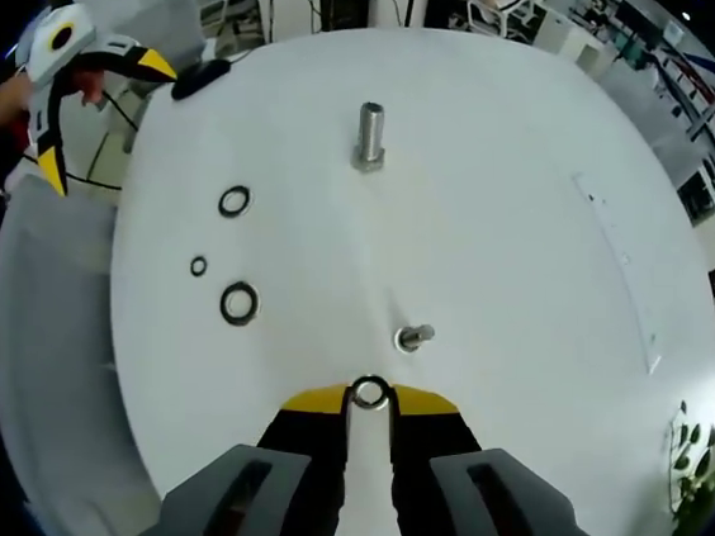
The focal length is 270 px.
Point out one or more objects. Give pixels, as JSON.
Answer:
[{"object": "small bolt", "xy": [413, 336]}, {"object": "small washer", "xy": [372, 393]}]

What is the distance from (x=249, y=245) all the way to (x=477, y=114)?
1.015 feet

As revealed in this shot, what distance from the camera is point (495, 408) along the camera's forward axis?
0.560ft

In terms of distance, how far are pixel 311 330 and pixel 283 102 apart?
0.27m

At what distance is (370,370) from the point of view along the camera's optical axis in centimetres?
18.2

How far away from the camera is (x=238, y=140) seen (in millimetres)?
255

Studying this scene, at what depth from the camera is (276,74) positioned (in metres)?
0.30

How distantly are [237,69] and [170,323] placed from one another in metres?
0.40

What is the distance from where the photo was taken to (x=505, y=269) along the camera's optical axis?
0.21 meters

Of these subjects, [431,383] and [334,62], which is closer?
[431,383]

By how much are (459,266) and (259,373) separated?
0.581 feet

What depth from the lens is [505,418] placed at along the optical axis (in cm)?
16.7

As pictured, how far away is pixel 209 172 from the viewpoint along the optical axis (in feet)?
0.79

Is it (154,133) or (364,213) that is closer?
(364,213)

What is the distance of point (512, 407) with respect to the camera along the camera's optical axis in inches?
6.70

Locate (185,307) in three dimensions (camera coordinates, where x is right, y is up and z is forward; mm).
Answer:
(-145, -33, 193)

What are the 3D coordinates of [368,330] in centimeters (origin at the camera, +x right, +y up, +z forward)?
(0.8, -4.5, 19.2)
